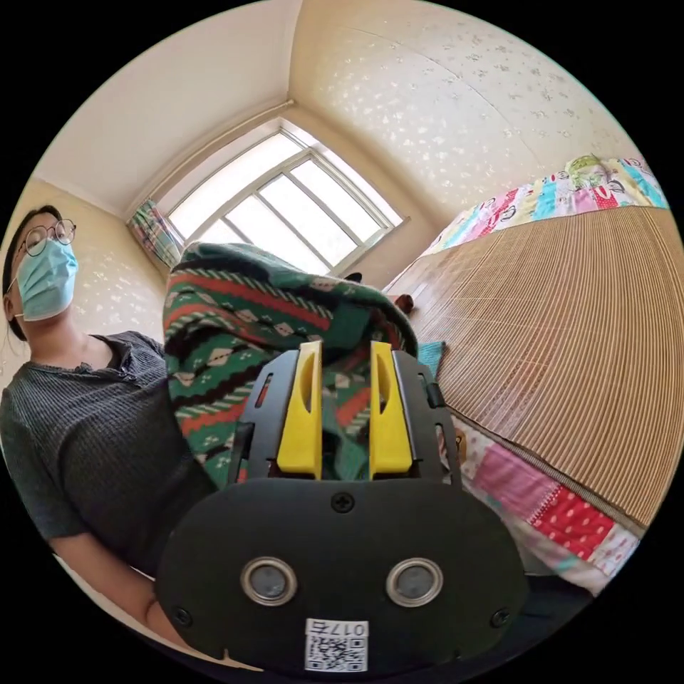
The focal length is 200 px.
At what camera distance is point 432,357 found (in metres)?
0.546

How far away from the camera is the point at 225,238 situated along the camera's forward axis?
1.937 meters

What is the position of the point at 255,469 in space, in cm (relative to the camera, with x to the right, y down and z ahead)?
(-2.9, 4.1, 5.7)

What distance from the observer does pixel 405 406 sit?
0.257 ft

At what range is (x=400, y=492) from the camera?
0.046 meters

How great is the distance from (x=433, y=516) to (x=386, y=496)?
0.048 ft

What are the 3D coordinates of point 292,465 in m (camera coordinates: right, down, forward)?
(-0.017, 0.039, 0.060)

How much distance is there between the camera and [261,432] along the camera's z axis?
0.227 feet

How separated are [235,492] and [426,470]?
6.1 centimetres

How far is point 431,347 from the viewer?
1.938 feet

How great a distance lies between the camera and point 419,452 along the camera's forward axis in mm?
62

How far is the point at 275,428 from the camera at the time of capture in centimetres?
7.0

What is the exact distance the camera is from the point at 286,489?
47mm

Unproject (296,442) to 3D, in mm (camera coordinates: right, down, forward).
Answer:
(-16, 33, 67)

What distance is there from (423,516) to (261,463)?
0.176ft
